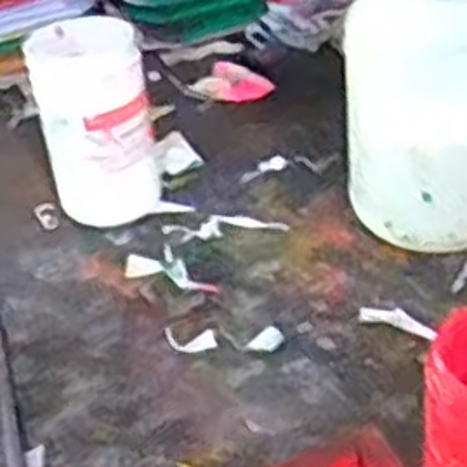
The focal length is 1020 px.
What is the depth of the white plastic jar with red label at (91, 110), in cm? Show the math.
Edges: (74, 18), (121, 226)
Physical size ≈ 20.0 cm
Size in pixels = √((121 - 74)² + (226 - 18)²) = 213 px
Distance = focal length × physical size / size in pixels = 1020 × 20.0 / 213 = 95.8 cm
